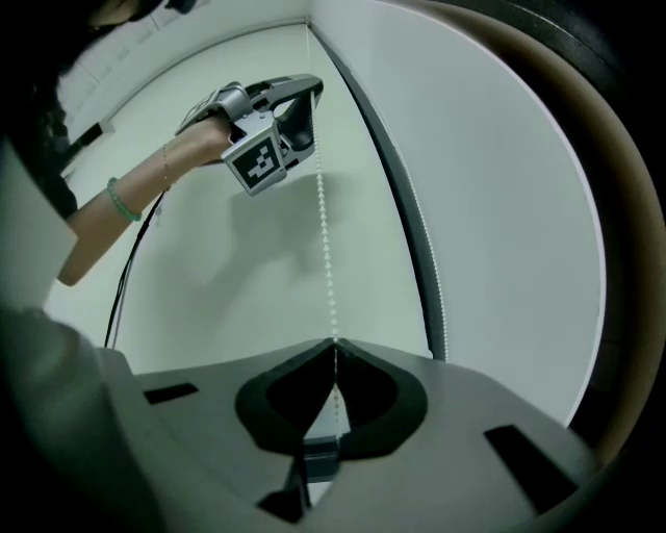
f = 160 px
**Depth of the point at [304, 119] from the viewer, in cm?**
Maybe 16.5 centimeters.

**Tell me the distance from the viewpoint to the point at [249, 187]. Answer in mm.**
Roughly 162 millimeters.

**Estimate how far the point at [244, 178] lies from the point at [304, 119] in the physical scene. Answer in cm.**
My estimate is 11.8 centimeters.

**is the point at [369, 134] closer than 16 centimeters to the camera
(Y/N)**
N

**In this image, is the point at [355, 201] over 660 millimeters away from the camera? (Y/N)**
N

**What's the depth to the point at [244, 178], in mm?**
Close to 148 millimeters.

